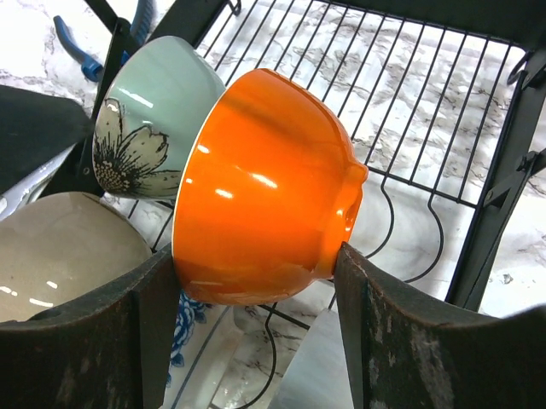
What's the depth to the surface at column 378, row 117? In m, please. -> ~0.296 m
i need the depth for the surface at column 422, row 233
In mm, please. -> ~258 mm
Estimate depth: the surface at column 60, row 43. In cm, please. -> ~36.8 cm
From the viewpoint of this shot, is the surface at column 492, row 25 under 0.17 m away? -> No
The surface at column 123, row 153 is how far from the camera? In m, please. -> ~0.197 m
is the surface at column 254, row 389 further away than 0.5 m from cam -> No
